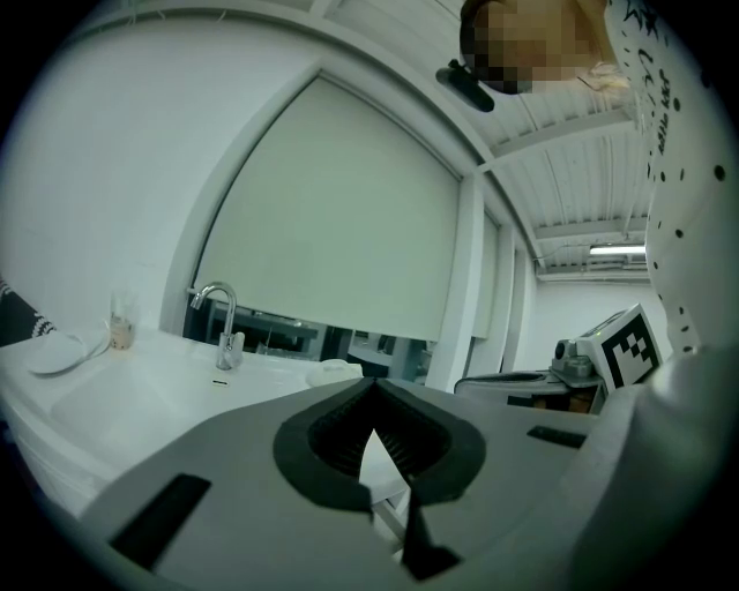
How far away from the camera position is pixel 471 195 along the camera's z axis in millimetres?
1298

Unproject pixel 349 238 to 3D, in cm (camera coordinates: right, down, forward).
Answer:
(-10.7, -28.0, 85.0)

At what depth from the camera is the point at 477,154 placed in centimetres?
121.8

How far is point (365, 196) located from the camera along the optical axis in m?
0.886

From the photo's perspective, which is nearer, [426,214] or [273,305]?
[273,305]

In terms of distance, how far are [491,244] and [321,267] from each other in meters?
1.939

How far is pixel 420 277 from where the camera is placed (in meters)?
1.127

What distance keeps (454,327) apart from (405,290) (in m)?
0.497

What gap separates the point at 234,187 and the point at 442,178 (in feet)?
4.855

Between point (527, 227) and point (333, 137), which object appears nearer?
point (333, 137)

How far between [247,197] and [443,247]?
1272 mm

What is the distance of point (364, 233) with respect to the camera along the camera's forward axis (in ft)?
2.931

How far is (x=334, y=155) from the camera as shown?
2.545 ft

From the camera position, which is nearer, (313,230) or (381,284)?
(313,230)

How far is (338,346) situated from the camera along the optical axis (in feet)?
2.921

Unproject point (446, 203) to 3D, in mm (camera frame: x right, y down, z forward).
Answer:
(622, -744, 1275)

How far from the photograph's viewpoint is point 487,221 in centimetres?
171.0

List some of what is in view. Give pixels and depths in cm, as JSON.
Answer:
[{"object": "faucet", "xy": [225, 351], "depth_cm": 38.4}]
